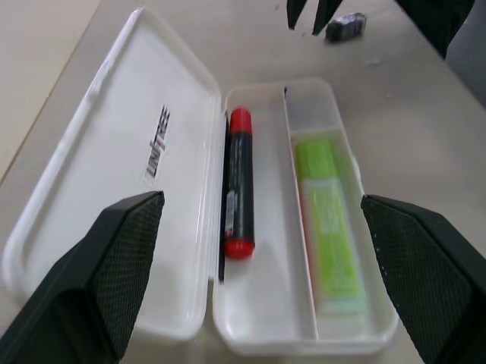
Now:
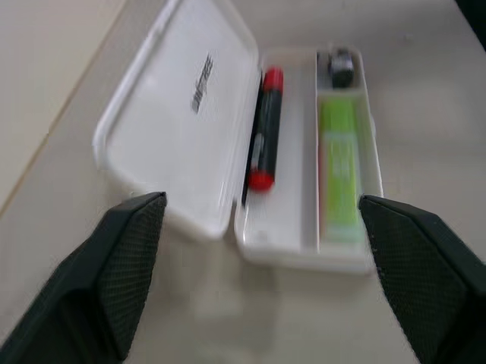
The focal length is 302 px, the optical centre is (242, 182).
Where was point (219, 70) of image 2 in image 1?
[177, 121]
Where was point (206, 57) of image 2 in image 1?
[161, 108]
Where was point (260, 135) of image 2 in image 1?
[232, 192]
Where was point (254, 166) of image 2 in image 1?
[228, 232]
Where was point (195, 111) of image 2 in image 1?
[152, 176]
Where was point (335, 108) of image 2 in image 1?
[312, 150]
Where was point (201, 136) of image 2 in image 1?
hidden
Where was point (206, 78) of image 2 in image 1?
[162, 132]
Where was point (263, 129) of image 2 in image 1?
[235, 184]
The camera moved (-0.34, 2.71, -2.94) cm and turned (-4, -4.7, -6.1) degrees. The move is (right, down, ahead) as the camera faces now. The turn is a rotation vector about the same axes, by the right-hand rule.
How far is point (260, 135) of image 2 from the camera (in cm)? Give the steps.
In image 1: (232, 192)
Lens distortion: small
Without the rotation = (232, 192) rotated by (4, 4.7, 6.1) degrees = (257, 171)
Shift in y = 171 - 135 = 36 px
Pixels from centre = 171 - 182 = -11 px
Depth = (focal length * move down - pixels from centre * move ahead) / shift = (302 * 2.71 - (-11) * (-2.94)) / 36 = (818.42 - 32.34) / 36 = 786.08 / 36 = 21.8 cm
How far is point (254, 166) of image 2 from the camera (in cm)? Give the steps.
In image 1: (228, 232)
Lens distortion: small
Without the rotation = (228, 232) rotated by (4, 4.7, 6.1) degrees = (249, 210)
Shift in y = 210 - 166 = 44 px
Pixels from centre = 210 - 182 = 28 px
Depth = (focal length * move down - pixels from centre * move ahead) / shift = (302 * 2.71 - 28 * (-2.94)) / 44 = (818.42 - (-82.32)) / 44 = 900.74 / 44 = 20.5 cm
